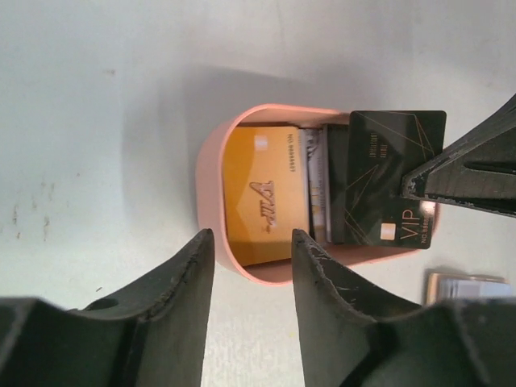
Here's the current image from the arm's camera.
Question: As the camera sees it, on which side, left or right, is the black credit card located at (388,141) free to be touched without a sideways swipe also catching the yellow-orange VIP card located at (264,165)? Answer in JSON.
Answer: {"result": "right"}

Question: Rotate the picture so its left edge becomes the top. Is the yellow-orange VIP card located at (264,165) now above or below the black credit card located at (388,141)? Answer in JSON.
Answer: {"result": "above"}

